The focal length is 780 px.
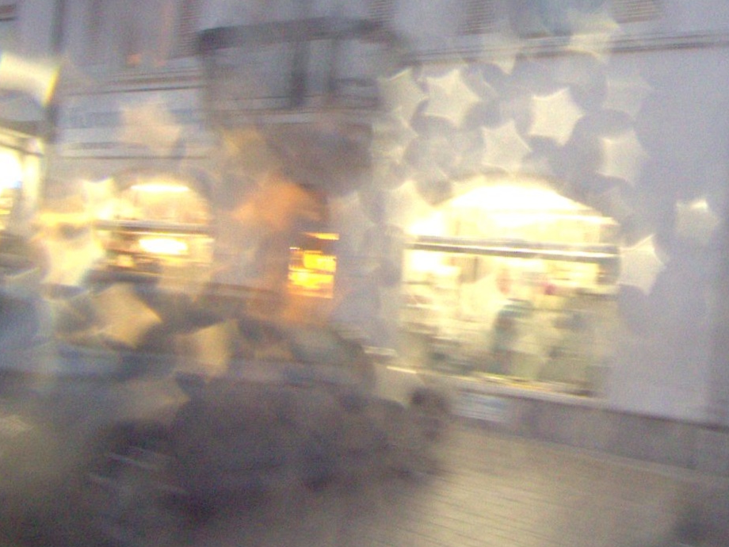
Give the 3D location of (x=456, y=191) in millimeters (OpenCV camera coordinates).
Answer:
(1209, -1026, 10236)

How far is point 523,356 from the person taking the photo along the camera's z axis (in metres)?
10.4

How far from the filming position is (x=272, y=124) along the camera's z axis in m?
11.2

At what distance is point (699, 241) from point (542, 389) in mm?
2616

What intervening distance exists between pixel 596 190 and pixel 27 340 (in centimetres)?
665

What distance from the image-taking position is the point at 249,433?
16.6 feet

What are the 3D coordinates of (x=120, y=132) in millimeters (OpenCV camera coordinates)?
(-3937, -2200, 14134)

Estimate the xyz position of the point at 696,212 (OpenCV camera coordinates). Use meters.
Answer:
(3.69, -0.67, 8.31)

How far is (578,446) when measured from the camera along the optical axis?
8.68 m

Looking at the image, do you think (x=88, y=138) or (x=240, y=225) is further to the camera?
(x=88, y=138)

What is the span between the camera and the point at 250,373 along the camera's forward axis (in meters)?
5.14

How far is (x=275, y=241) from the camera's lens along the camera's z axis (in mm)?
12171

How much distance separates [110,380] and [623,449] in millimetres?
6008

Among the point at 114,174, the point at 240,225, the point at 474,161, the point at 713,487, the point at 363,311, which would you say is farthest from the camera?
the point at 114,174

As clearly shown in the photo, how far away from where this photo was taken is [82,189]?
572 inches

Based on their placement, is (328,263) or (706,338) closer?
(706,338)

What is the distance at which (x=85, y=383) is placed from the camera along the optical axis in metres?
4.22

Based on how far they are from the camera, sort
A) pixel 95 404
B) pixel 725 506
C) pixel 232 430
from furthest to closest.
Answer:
pixel 725 506 → pixel 232 430 → pixel 95 404

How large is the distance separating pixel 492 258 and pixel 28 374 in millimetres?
7678

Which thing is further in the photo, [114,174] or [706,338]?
[114,174]

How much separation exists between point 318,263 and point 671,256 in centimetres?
546

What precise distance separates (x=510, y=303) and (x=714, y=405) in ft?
10.5

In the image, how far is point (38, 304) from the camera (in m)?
4.29
